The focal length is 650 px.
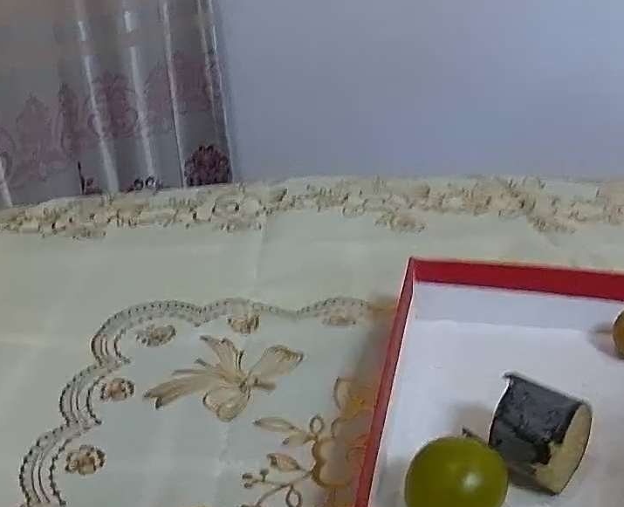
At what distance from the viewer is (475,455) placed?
203 mm

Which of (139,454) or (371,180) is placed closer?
(139,454)

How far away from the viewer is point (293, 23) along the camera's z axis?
118.8 centimetres

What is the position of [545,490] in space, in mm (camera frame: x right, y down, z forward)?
(91, 86, 226)

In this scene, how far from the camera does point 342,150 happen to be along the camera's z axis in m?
1.26

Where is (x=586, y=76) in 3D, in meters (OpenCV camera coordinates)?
(0.477, -0.320, 1.038)

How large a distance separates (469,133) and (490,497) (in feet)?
3.39

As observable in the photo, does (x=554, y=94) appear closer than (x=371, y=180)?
No

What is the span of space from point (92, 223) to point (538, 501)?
41.0 centimetres

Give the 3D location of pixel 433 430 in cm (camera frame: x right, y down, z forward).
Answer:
(5.1, 7.2, 26.1)

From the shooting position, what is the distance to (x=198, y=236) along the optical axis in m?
0.47

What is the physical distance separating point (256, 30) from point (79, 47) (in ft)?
1.15

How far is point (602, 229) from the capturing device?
47.7cm

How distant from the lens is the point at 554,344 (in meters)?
0.32

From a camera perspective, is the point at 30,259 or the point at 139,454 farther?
the point at 30,259

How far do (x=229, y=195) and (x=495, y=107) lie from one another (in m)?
0.73

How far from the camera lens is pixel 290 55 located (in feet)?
3.99

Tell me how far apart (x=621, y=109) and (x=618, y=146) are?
6.7 cm

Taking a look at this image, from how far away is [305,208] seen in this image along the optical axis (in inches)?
20.06

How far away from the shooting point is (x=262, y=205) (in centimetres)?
52.7

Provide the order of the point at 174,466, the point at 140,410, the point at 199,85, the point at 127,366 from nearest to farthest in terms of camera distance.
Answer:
the point at 174,466, the point at 140,410, the point at 127,366, the point at 199,85

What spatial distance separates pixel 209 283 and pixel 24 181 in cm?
61.1

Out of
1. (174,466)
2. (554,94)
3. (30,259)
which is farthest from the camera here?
(554,94)
